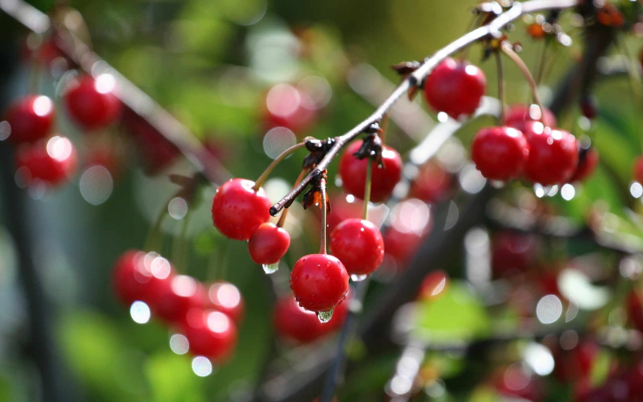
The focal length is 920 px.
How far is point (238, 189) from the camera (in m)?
0.194
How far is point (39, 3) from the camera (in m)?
0.292
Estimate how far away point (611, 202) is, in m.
0.293
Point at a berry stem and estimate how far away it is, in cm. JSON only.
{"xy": [528, 79], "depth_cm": 22.3}
